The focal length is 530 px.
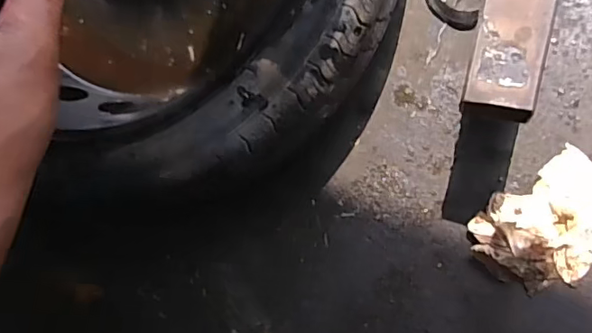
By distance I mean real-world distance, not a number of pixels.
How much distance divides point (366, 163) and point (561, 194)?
0.701ft

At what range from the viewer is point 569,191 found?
0.52 m

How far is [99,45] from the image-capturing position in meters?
0.71

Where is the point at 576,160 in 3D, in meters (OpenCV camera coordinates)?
(0.292, -0.007, 0.518)

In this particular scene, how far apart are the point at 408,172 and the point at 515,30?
211mm

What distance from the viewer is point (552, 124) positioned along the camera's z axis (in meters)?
0.54

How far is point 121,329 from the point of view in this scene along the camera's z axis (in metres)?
0.70

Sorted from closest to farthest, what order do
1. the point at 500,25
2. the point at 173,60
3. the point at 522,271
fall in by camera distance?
the point at 500,25
the point at 522,271
the point at 173,60

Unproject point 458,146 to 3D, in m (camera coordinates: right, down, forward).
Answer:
(0.182, -0.022, 0.571)

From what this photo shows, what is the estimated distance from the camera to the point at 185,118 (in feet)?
1.72

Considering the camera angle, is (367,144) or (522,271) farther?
(367,144)

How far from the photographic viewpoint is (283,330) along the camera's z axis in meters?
0.63

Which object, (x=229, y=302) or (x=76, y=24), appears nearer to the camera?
(x=229, y=302)

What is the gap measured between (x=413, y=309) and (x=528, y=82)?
0.947ft

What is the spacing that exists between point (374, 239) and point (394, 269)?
0.04 meters

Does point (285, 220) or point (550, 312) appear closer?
point (550, 312)

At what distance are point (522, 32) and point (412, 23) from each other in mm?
192

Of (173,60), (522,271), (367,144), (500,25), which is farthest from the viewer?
(173,60)

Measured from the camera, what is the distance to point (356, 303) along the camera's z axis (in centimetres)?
59.8

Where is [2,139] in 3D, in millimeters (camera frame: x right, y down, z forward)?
(-132, -11, 266)

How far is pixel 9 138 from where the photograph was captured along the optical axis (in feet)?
0.88

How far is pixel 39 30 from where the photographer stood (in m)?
0.28

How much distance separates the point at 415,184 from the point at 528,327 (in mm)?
200
